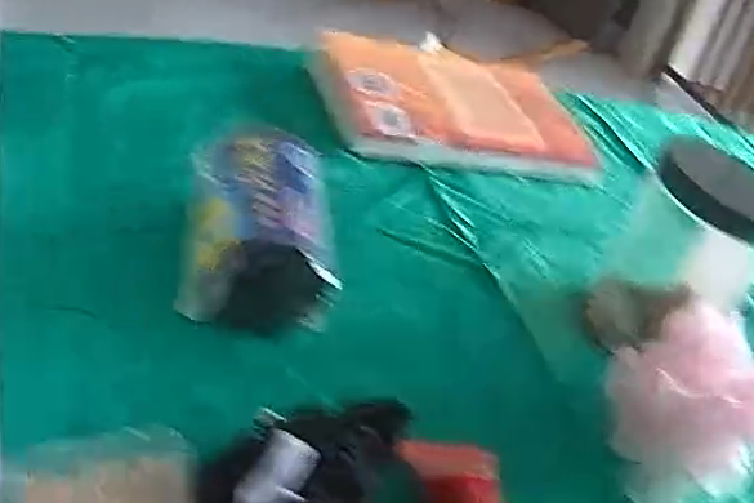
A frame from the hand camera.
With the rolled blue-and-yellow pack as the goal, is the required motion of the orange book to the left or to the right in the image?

left

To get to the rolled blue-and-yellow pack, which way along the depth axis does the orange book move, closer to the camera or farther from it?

closer

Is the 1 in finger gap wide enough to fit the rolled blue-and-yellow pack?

no

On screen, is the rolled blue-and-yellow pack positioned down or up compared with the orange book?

down

